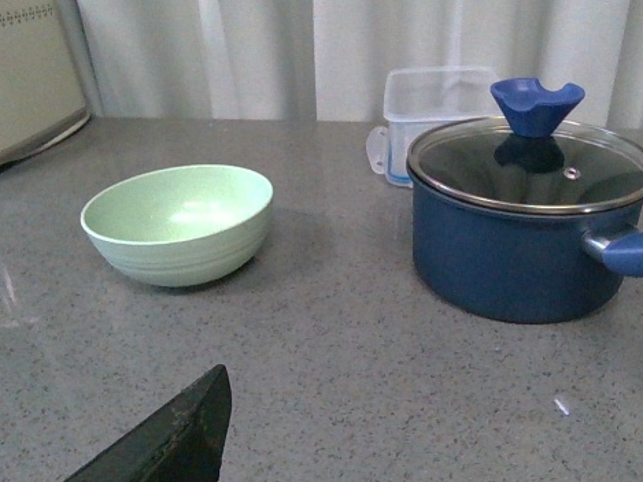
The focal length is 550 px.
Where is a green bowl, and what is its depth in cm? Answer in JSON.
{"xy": [184, 225], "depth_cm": 45.7}
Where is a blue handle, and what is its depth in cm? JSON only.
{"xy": [534, 108], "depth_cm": 33.9}
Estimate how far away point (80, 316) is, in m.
0.373
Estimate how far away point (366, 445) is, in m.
0.279
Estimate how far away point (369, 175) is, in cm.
58.5
